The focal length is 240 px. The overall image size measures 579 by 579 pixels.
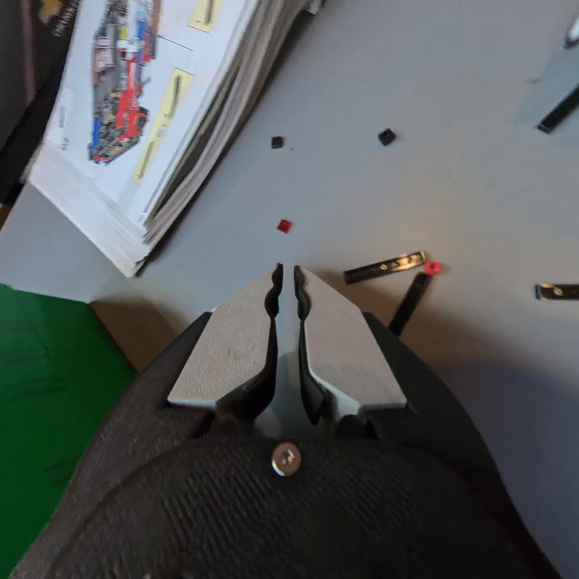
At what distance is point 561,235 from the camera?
0.428 feet

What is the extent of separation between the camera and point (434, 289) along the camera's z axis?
144mm

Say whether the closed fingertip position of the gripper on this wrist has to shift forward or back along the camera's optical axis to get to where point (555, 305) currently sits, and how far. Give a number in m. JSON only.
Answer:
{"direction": "back", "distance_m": 0.025}

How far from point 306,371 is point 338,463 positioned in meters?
0.026

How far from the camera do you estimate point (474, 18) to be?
15.9 cm

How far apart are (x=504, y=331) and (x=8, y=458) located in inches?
9.15

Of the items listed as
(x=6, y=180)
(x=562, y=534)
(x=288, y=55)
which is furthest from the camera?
(x=6, y=180)

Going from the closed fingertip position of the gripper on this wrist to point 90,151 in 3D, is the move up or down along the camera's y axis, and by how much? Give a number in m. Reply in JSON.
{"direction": "up", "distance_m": 0.112}

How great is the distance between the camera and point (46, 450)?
0.106 metres

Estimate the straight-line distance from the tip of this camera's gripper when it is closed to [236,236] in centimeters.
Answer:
5.7

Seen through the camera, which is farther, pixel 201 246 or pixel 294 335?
pixel 201 246

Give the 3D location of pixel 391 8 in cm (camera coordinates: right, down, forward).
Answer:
(7.4, -20.4, 17.6)

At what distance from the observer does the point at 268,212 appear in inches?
7.09

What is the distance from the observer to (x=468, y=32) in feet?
0.521

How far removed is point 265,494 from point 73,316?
0.701ft

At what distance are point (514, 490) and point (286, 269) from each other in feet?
0.552

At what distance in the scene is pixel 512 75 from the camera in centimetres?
14.8

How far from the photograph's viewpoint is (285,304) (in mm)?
167

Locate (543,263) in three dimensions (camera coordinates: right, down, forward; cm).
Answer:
(13.7, -1.4, 13.1)

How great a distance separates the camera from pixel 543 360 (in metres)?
0.125

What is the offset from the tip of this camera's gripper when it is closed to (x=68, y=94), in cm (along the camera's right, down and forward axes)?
(-21.1, -17.2, 8.1)

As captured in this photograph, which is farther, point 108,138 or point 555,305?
point 108,138

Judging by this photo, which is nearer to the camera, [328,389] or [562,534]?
[328,389]

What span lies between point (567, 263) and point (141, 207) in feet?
0.880

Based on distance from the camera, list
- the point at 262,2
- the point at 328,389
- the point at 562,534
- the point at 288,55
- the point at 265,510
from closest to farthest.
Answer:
1. the point at 265,510
2. the point at 328,389
3. the point at 562,534
4. the point at 262,2
5. the point at 288,55

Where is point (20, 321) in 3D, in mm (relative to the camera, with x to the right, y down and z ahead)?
(-164, 19, 148)
